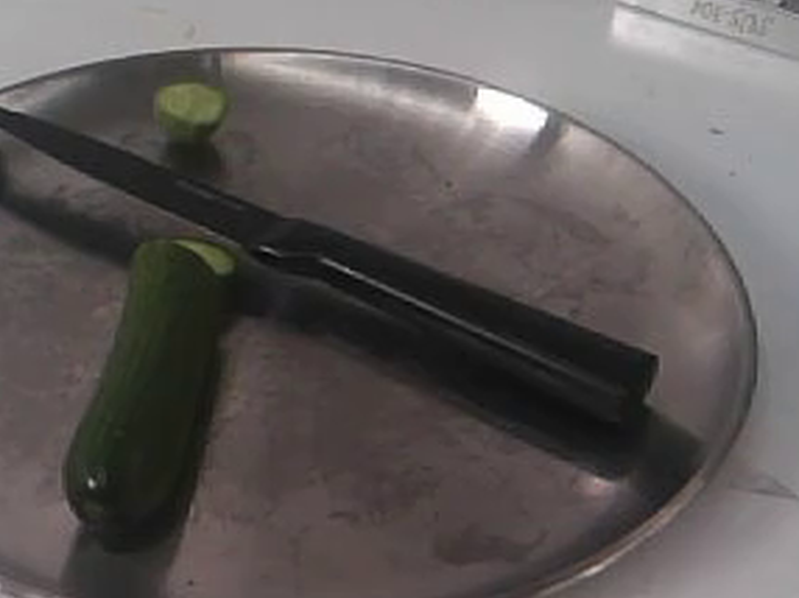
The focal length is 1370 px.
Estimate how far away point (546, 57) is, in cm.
50.9
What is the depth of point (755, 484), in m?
0.339
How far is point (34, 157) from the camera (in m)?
0.419
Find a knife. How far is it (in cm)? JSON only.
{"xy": [548, 353], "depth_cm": 34.7}
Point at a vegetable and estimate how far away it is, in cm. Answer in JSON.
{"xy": [127, 470], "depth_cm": 30.8}
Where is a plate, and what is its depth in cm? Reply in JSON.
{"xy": [375, 498], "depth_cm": 32.1}
